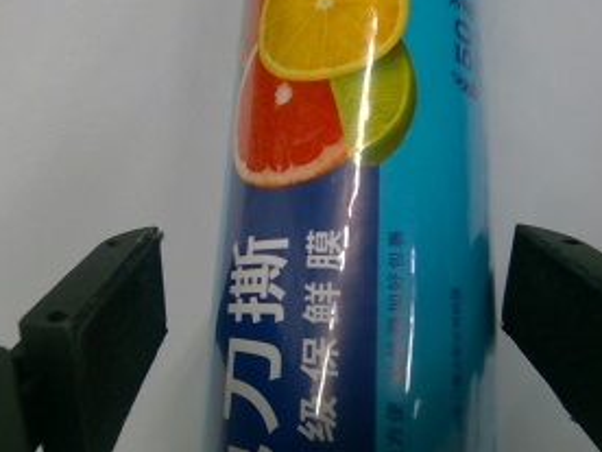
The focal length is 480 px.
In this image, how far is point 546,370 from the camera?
0.085 meters

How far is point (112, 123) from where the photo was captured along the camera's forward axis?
156mm

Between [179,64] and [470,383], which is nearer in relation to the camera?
[470,383]

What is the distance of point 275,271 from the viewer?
83 mm

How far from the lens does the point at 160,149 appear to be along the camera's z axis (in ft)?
0.498

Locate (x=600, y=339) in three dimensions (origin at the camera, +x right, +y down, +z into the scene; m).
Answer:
(0.045, 0.017, 0.072)

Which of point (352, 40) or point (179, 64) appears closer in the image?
point (352, 40)

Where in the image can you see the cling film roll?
(354, 236)

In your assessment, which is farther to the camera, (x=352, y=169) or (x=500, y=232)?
(x=500, y=232)

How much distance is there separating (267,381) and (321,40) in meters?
0.063

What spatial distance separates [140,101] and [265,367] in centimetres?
11.1

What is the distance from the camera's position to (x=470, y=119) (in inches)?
3.64

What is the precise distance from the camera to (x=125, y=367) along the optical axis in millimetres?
77

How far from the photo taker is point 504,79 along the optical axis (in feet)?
0.483

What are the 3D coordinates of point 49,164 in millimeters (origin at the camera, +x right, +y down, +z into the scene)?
(-84, -20, 154)

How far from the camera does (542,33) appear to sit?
15.0 centimetres

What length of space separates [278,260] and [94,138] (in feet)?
0.336

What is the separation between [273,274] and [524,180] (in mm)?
92
